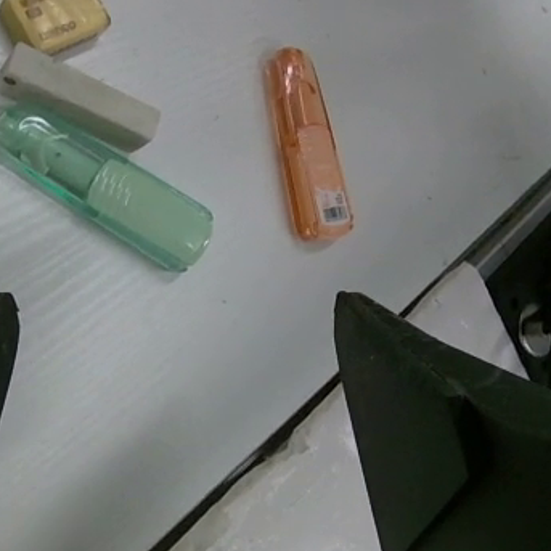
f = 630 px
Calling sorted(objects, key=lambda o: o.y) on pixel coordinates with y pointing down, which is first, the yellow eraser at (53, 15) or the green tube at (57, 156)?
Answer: the yellow eraser
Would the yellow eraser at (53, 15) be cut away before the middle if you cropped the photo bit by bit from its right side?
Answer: no
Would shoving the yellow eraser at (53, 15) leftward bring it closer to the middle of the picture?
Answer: no
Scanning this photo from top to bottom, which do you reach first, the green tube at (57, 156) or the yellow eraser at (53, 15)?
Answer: the yellow eraser
